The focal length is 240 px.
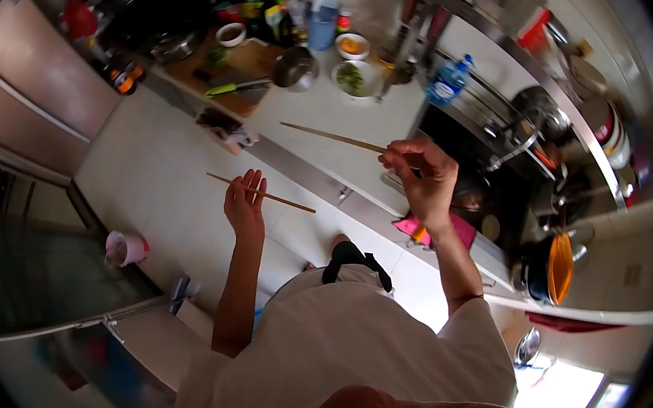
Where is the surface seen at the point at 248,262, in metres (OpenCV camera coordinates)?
(-0.140, 0.110, 0.422)

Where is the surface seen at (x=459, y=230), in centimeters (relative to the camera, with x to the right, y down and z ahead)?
(47.1, 10.1, 76.9)

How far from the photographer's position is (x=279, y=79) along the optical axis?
2.469 ft

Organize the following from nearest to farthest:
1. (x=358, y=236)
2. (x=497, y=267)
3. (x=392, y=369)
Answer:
1. (x=392, y=369)
2. (x=497, y=267)
3. (x=358, y=236)

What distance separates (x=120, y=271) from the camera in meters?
1.202

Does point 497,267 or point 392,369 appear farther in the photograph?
point 497,267

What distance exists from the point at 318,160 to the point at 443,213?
0.537 metres

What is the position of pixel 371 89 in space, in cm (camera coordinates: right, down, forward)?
(16.2, -40.1, 78.4)

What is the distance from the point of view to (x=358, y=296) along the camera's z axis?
0.405 meters

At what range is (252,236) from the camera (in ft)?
1.417

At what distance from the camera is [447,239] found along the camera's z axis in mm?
312

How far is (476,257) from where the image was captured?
2.510 ft

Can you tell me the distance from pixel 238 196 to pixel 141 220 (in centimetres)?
154.7

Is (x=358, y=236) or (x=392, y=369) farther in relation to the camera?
(x=358, y=236)

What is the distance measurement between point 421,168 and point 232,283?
0.370m

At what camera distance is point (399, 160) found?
0.294 m

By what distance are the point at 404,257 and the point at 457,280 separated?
120.3 cm

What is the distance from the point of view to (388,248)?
152.6cm

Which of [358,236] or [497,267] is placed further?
[358,236]

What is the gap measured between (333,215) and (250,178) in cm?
103.9

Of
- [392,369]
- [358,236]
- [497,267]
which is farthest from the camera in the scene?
[358,236]

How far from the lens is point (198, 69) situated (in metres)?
0.737

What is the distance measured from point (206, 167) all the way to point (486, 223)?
207.2 cm
